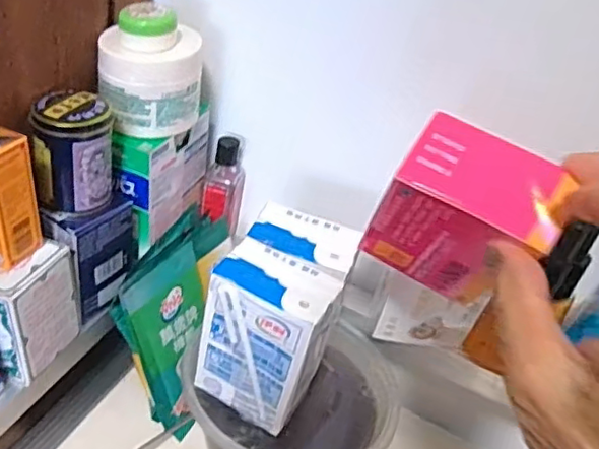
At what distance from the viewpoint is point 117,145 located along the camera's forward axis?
387mm

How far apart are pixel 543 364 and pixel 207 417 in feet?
0.738

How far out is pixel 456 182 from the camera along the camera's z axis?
26.4 cm

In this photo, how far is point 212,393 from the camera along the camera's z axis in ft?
1.276

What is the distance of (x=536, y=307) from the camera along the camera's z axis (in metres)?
0.247

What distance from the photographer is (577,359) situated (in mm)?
236

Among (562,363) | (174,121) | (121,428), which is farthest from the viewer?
(121,428)

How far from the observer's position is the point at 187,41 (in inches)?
15.43

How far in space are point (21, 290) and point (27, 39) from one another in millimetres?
147

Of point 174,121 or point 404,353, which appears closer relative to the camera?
point 174,121

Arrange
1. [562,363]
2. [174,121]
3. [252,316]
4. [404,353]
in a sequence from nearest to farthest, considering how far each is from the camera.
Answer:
[562,363], [252,316], [174,121], [404,353]

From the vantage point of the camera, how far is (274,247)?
365 mm

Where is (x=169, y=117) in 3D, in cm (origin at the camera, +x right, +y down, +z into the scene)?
(-8.8, -7.1, 39.5)

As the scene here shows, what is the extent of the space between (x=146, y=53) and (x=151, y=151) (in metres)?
0.062

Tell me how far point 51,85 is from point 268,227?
162 mm

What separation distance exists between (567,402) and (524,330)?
27mm

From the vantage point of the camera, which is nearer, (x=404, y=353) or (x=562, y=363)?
(x=562, y=363)

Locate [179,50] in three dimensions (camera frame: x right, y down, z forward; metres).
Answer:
(-0.079, -0.112, 0.387)

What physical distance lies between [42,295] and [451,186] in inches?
8.93

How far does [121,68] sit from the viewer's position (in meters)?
0.374

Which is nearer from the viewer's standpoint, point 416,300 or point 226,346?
point 226,346

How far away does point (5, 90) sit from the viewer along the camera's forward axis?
0.324 m

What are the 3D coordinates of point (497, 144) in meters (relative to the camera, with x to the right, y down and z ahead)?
(0.073, -0.031, 0.268)
